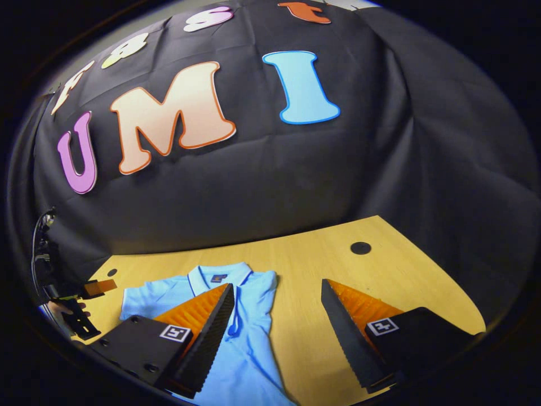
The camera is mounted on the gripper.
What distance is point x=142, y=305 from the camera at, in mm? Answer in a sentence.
Looking through the camera, point x=142, y=305 is about 293 mm away.

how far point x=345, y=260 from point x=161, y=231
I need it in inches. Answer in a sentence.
As the crow flies, point x=345, y=260 to point x=161, y=231 is 21.2 in.

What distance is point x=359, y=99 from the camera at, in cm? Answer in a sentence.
The z-distance from the camera to point x=359, y=99 is 41.5 cm.

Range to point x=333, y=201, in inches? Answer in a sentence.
The range from the camera to point x=333, y=201 is 20.4 in.

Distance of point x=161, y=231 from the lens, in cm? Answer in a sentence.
Relative to the camera, point x=161, y=231 sits at a depth of 49.5 cm.

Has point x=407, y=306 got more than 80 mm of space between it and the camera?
yep

